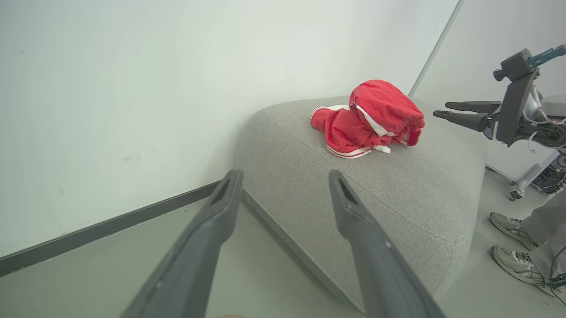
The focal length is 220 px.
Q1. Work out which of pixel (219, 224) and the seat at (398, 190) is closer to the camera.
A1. Pixel (219, 224)

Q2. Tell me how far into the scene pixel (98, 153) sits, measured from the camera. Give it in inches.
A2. Roughly 15.6 inches

